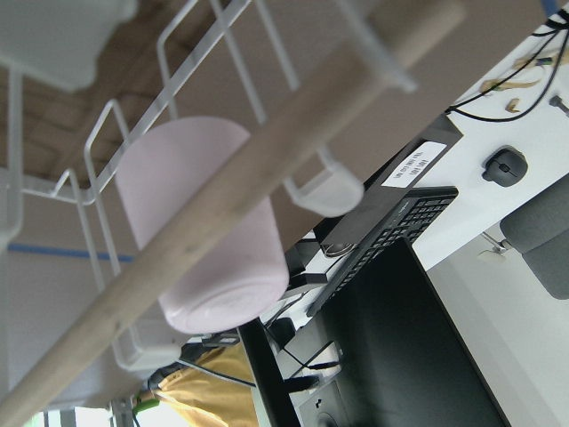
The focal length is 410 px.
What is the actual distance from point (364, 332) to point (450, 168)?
0.332 metres

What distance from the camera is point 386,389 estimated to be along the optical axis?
0.509 m

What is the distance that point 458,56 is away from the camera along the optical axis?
1.121ft

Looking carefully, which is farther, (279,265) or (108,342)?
(279,265)

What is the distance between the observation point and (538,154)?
2.563 ft

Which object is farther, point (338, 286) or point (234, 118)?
point (338, 286)

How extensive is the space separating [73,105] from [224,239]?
0.513 ft

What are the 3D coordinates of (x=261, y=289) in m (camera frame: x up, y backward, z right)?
(-0.033, -0.176, -0.010)

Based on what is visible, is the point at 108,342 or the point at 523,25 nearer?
the point at 108,342

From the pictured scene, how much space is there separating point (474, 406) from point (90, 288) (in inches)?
15.95

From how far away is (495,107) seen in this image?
0.604 meters

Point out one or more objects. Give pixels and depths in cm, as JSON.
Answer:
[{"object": "wooden dowel", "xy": [356, 89], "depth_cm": 8.2}, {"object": "pale pink IKEA cup", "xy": [236, 260], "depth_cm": 16.5}]

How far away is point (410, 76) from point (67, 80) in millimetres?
310

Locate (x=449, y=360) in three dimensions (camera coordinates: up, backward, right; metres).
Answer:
(-0.160, -0.442, 0.176)

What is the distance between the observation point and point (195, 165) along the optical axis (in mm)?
177

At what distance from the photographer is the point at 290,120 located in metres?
0.087

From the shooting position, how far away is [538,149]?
76.4 cm

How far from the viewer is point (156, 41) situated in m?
0.239
